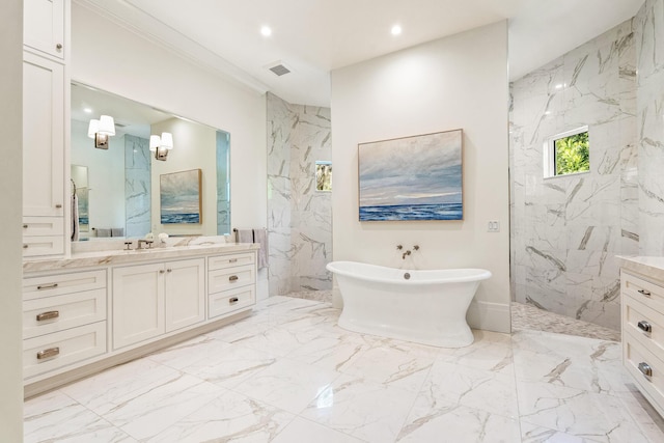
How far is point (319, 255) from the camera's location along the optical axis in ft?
16.0

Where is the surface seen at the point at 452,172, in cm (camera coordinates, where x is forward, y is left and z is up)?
(295, -123, 50)

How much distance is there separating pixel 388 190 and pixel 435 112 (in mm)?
948

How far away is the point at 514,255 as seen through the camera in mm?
3914

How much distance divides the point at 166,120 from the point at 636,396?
14.2ft

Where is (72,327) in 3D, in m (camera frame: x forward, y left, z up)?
(1.90, 1.71, -0.69)

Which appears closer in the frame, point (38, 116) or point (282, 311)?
point (38, 116)

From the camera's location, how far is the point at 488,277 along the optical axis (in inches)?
97.0

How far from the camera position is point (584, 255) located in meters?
3.21

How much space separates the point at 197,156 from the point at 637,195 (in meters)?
4.55

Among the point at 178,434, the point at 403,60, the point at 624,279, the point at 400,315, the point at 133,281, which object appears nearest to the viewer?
the point at 178,434

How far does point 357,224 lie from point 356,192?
390 millimetres

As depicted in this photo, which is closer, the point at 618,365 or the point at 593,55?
the point at 618,365

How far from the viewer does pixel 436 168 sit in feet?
9.93

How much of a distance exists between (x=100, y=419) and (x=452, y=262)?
2.96 meters

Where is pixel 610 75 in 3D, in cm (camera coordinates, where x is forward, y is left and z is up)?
(298, -287, 151)

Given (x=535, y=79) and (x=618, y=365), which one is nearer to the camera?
(x=618, y=365)

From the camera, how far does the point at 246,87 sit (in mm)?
3936

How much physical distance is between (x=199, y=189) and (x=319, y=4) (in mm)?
2238

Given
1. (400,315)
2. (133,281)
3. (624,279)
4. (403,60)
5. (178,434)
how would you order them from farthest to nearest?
(403,60) → (400,315) → (133,281) → (624,279) → (178,434)

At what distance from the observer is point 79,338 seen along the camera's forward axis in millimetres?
1934

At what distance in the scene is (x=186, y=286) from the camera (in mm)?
2639

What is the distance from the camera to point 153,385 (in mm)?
1925
